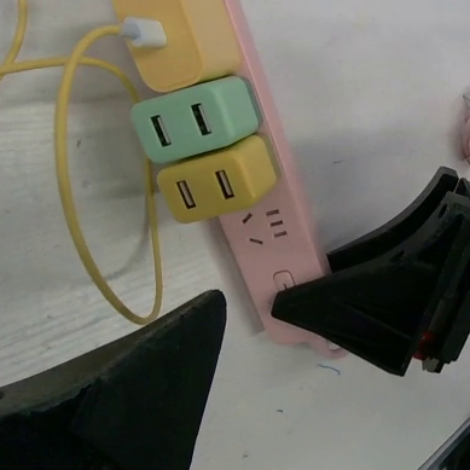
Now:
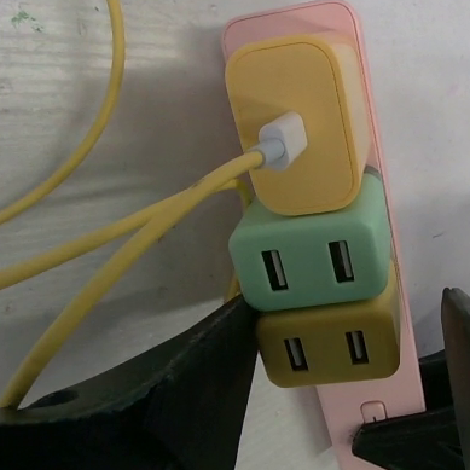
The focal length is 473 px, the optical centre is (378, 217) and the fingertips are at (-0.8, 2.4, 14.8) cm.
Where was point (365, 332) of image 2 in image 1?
[227, 171]
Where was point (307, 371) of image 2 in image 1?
[196, 207]
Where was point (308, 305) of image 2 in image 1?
[187, 155]
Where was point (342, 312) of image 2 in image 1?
[210, 158]
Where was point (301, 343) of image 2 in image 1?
[187, 184]
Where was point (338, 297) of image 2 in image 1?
[205, 147]
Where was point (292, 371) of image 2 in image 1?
[187, 209]
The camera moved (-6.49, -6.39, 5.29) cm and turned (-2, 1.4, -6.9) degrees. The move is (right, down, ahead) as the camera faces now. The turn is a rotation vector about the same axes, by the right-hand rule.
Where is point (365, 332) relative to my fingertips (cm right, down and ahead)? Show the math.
Same point in image 1: (227, 171)
Lens distortion: small
Without the rotation = (227, 171) rotated by (2, -1.4, 6.9) degrees = (221, 135)
Parallax in y = 135 - 332 = -197 px
Pixels from centre = 135 - 217 = -82 px
Depth = (focal length · move down - pixels from centre · move ahead) / parallax = (473 · (-6.39) - (-82) · 5.29) / (-197) = (-3022.47 - (-433.78)) / (-197) = -2588.69 / (-197) = 13.1 cm
Right of the camera = (x - centre x) · depth / focal length = (365 - 378) · 13.1 / 473 = -0.4 cm
Down from the camera = (y - centre y) · depth / focal length = (332 - 217) · 13.1 / 473 = 3.2 cm
From the fingertips = (right, down, depth) - fingertips = (-0.4, 3.2, 13.1) - (-0.8, 2.4, 14.8) = (0.4, 0.8, -1.7) cm
Would closing now pinch that exact spot? yes
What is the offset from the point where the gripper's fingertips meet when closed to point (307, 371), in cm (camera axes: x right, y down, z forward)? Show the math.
Same point in image 1: (196, 207)
Lens distortion: small
Without the rotation = (196, 207) rotated by (2, -1.4, 6.9) degrees = (186, 168)
Parallax in y = 168 - 371 = -203 px
Pixels from centre = 168 - 217 = -49 px
Depth = (focal length · move down - pixels from centre · move ahead) / parallax = (473 · (-6.39) - (-49) · 5.29) / (-203) = (-3022.47 - (-259.21)) / (-203) = -2763.26 / (-203) = 13.6 cm
Right of the camera = (x - centre x) · depth / focal length = (307 - 378) · 13.6 / 473 = -2.0 cm
Down from the camera = (y - centre y) · depth / focal length = (371 - 217) · 13.6 / 473 = 4.4 cm
From the fingertips = (right, down, depth) - fingertips = (-2.0, 4.4, 13.6) - (-0.8, 2.4, 14.8) = (-1.2, 2.0, -1.2) cm
Would closing now pinch that exact spot? yes
